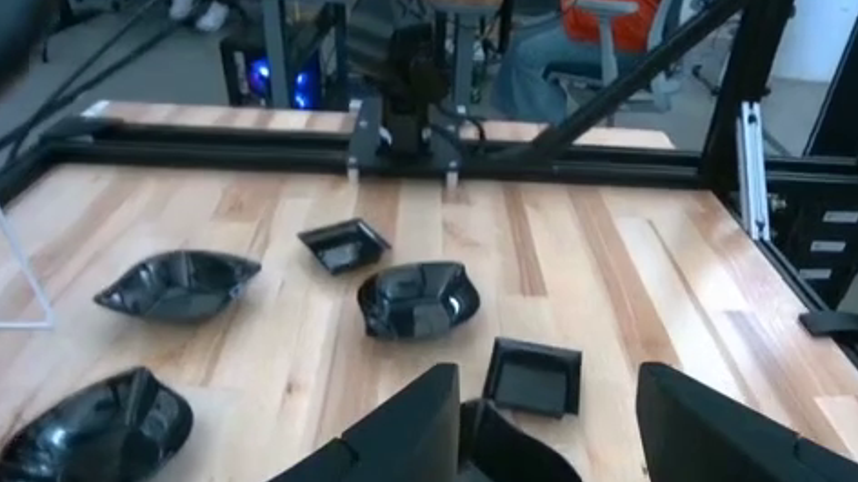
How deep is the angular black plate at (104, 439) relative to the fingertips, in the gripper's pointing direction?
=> 16.9 centimeters.
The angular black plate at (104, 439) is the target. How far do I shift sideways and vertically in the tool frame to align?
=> Left 22.1 centimeters / down 12.5 centimeters.
